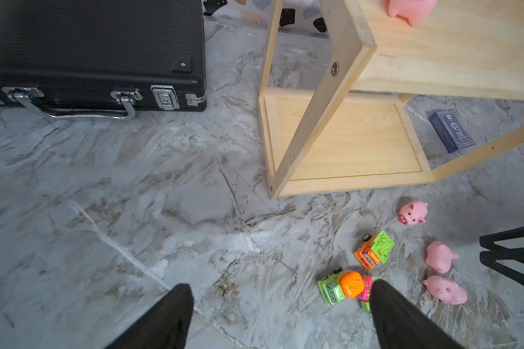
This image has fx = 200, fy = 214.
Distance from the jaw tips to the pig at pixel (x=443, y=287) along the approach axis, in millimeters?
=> 126 millimeters.
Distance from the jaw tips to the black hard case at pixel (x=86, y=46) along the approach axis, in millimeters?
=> 228 millimeters.
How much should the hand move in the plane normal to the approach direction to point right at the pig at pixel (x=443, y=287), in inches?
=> Right: 9.2 inches, down: 6.8 inches.
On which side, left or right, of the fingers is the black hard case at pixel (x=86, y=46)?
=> Left.
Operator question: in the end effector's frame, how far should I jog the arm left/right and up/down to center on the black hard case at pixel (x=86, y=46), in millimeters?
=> Left: 241 millimeters, up: 114 millimeters.
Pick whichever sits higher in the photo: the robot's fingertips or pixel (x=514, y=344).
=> The robot's fingertips.
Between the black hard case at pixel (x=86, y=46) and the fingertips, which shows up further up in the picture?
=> The black hard case at pixel (x=86, y=46).
